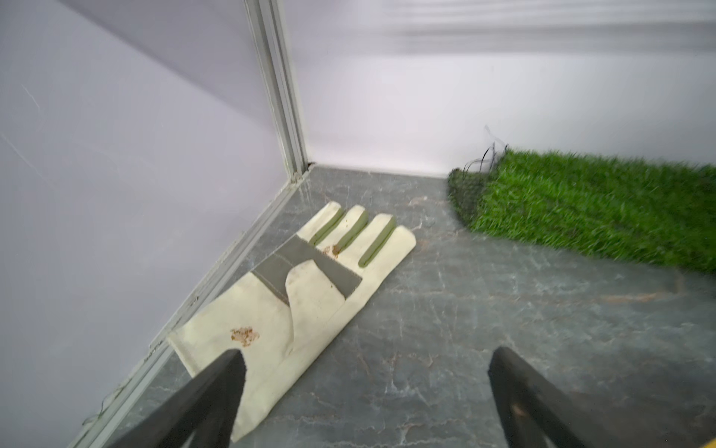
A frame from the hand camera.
Q: How far away does the cream work glove at <310, 310> sit from the point where this was shot? Use inches.
A: 10.0
